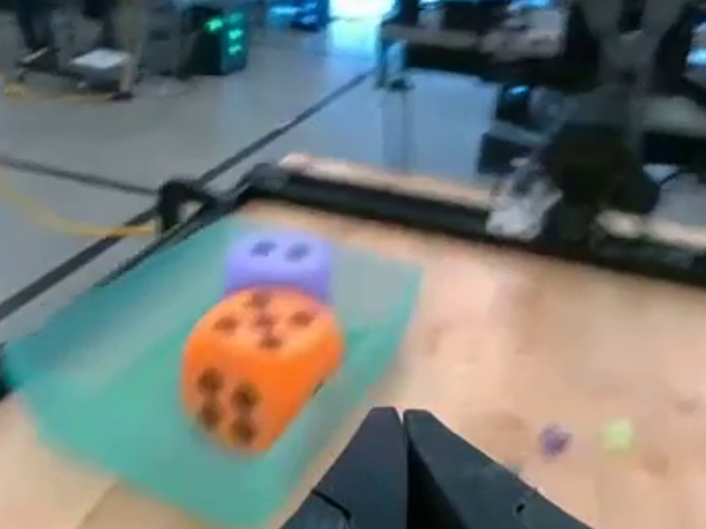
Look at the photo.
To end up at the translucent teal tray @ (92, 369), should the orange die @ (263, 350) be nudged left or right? Left.
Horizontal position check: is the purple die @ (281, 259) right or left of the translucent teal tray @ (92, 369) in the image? Right.
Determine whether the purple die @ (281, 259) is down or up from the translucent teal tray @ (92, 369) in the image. Up.
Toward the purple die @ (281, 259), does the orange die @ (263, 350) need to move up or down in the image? Up.
